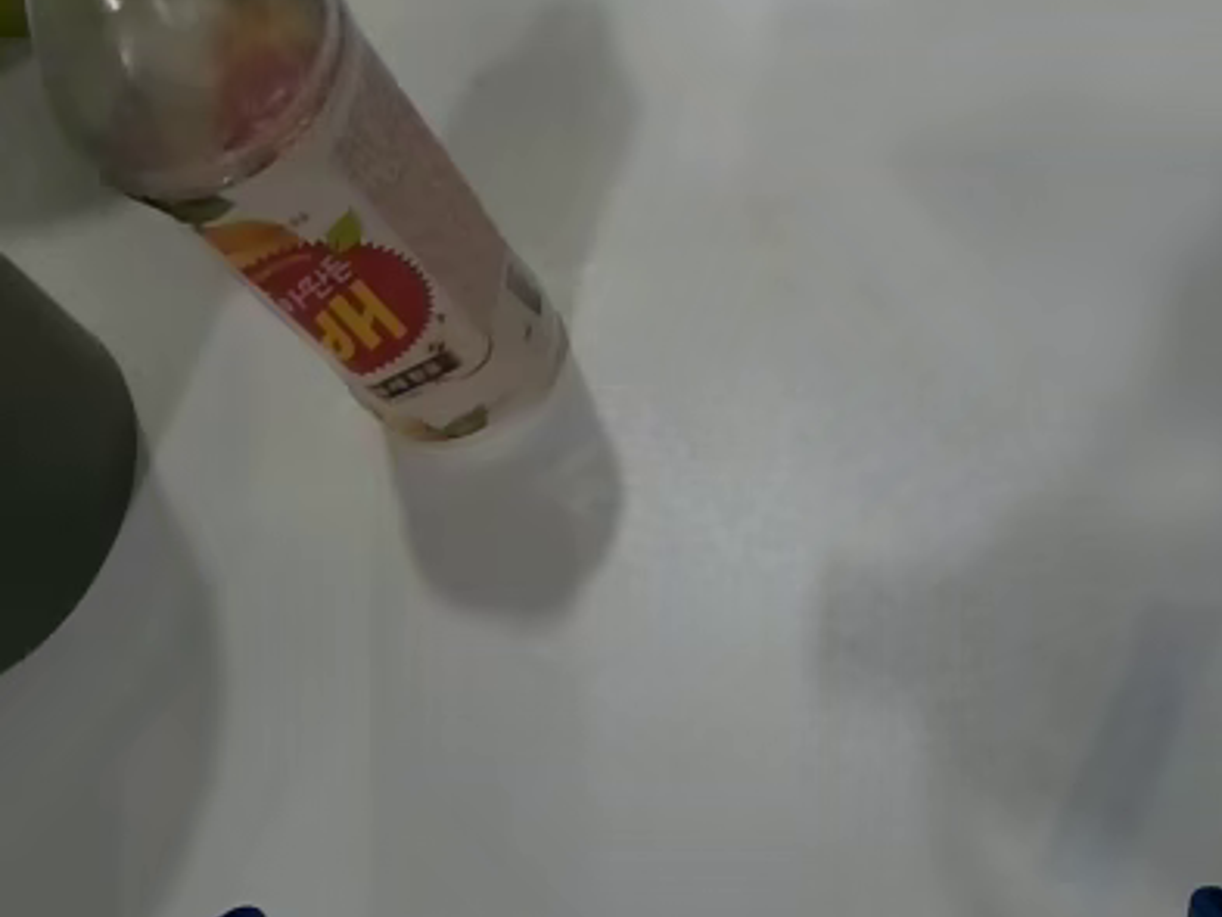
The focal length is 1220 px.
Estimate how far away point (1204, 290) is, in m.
0.358
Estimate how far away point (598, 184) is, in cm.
41.3
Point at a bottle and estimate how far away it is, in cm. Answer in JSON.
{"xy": [287, 144], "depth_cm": 26.2}
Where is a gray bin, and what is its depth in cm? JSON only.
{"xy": [48, 477], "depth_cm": 37.9}
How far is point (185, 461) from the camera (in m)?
0.414
